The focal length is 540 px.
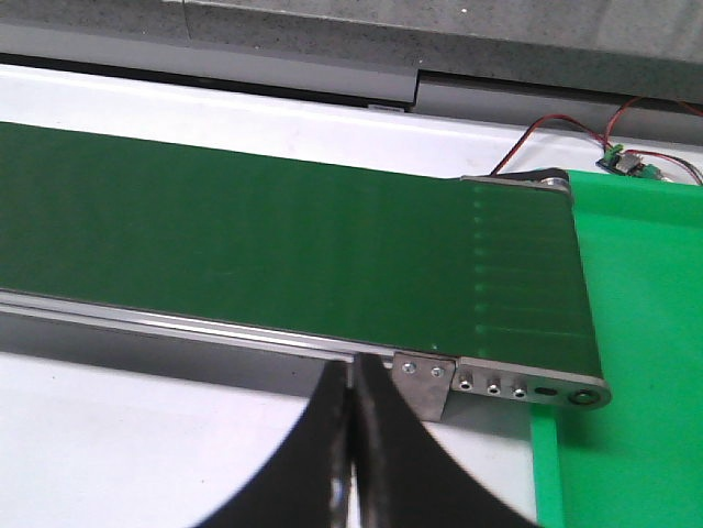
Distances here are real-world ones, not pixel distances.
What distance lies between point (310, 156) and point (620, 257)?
10.98 inches

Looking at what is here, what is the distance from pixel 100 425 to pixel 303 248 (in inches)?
6.35

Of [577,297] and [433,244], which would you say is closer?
[577,297]

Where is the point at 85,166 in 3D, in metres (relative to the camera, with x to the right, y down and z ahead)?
(-0.184, -0.059, 0.381)

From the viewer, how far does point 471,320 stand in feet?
1.00

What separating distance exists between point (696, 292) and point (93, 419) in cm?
42.9

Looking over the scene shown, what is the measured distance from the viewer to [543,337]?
0.30 metres

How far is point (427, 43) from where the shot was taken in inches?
19.38

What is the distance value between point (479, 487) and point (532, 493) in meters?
0.28

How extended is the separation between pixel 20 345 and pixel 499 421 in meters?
0.32

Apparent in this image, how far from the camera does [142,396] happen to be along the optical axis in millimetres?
341

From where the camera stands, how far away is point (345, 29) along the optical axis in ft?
1.62

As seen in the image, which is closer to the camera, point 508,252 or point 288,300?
point 288,300

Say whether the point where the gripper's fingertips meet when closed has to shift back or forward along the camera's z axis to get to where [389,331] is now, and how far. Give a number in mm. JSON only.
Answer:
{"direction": "forward", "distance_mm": 183}

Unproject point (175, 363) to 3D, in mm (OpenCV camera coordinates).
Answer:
(-114, 74, 358)

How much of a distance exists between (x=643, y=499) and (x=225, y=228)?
0.29 meters

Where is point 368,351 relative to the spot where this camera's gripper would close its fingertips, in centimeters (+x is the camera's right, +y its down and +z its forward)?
(0.8, 2.3, 17.8)

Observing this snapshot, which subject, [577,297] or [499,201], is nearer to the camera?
[577,297]

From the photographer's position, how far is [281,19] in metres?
0.50

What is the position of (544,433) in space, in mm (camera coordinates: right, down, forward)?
(109, 101, 303)

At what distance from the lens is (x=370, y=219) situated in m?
0.36

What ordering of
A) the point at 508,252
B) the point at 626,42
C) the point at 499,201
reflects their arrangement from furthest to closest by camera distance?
the point at 626,42
the point at 499,201
the point at 508,252

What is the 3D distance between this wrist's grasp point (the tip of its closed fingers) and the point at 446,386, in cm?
19.8

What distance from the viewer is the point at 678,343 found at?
37.8 cm

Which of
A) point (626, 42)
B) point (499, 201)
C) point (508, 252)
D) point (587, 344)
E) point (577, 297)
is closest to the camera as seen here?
point (587, 344)

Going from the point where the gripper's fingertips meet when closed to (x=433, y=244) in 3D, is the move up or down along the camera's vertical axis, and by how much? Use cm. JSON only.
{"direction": "up", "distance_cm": 3.6}

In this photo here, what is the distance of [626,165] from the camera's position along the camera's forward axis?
499mm
